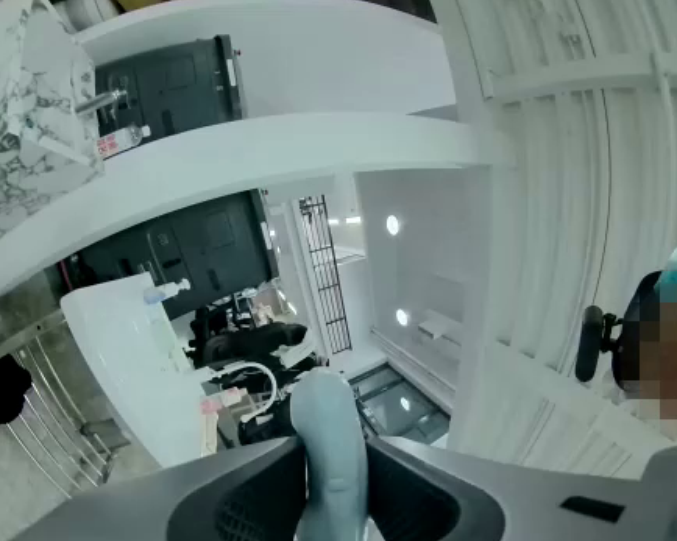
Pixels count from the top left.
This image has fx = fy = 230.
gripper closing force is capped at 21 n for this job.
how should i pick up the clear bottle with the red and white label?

grip it gently around the middle and keep it upright so it doesn't get crushed or spill.

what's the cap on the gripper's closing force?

it's capped at 21 n.

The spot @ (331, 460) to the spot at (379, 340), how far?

About 774 cm

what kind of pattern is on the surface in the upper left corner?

it's white with dark, irregular marble-like veins.

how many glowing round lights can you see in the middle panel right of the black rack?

two clear ones

